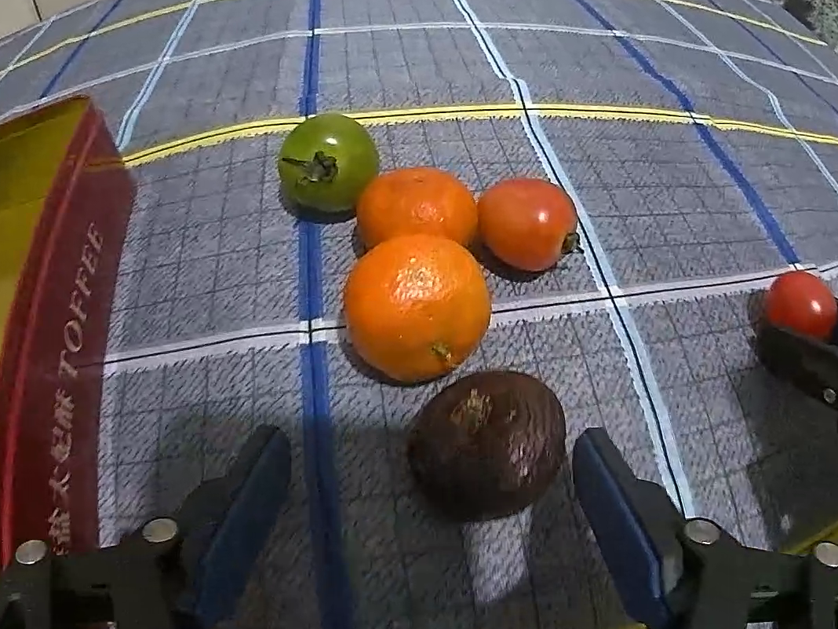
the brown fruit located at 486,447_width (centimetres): 4
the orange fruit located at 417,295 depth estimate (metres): 0.12
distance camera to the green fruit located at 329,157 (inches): 6
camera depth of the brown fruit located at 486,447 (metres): 0.11
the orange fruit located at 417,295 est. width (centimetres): 4
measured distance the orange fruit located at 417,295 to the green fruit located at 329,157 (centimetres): 7
